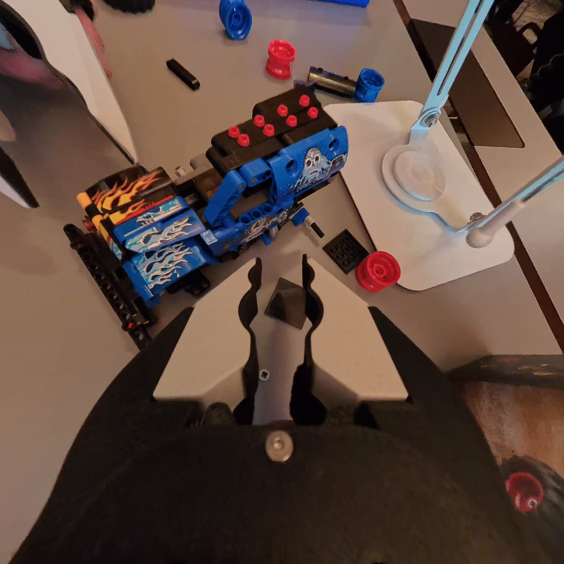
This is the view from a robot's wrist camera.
[request] I'd like the distance from the camera to the point at (333, 98). (in centimeters) Leave out the unit.
[reply] 27.9
[request] What distance separates the point at (145, 371) from the camera (centimeters)? Leave out the unit.
[reply] 6.8
[request] distance camera the point at (330, 209)
(in centimeters) Leave out the unit.
[reply] 22.8
[request] Which has the larger depth value, the point at (171, 433) or the point at (76, 238)?
[reply] point at (76, 238)
[request] Camera distance of the point at (174, 105) (centimeters)? Leave out the unit.
[reply] 22.8
[request] dist the point at (145, 371) to the point at (171, 433) (centimeters)? Leave out the unit.
[reply] 2.2
